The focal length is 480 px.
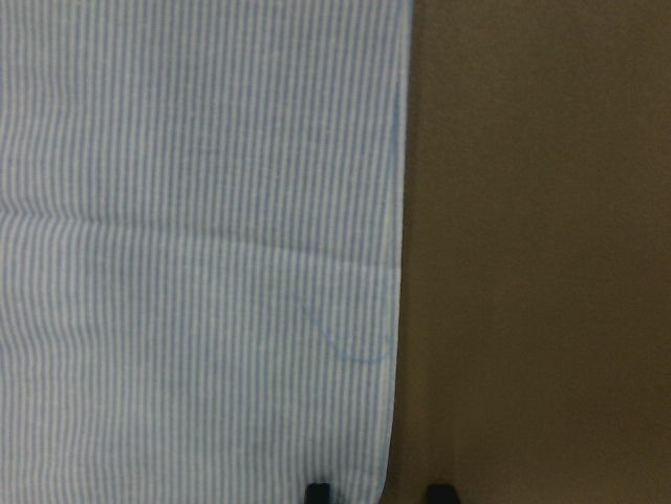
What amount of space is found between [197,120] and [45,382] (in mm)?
94

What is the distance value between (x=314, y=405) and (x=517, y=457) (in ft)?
0.210

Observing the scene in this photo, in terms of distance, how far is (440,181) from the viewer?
138mm

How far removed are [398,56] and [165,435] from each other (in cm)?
13.2

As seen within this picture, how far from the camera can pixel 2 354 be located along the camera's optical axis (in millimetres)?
149

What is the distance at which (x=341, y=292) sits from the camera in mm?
142

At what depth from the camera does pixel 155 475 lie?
0.499 ft

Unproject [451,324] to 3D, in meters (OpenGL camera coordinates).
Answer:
(0.034, -0.022, -0.143)

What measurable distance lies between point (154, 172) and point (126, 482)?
3.84 inches

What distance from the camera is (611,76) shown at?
133mm

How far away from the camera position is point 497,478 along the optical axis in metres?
0.149

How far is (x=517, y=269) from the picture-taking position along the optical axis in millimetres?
140

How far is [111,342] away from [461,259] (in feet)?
0.353

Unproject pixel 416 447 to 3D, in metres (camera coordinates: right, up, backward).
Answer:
(0.024, -0.060, -0.148)

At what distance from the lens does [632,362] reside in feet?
0.467

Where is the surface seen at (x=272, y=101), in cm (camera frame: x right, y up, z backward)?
(-1.8, 4.2, -13.6)

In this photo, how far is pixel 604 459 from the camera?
0.146 metres
